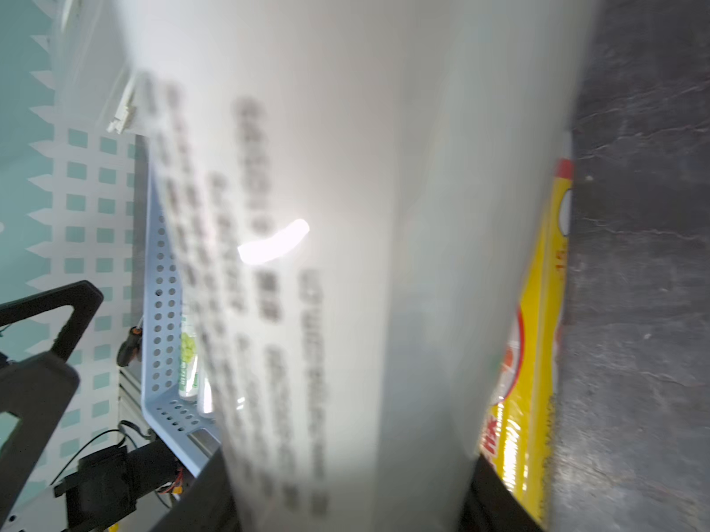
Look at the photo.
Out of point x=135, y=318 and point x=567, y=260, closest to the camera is point x=567, y=260.
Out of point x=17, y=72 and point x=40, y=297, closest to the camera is point x=40, y=297.
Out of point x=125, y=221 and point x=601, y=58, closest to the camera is point x=601, y=58.
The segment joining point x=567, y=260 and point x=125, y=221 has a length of 81 centimetres.
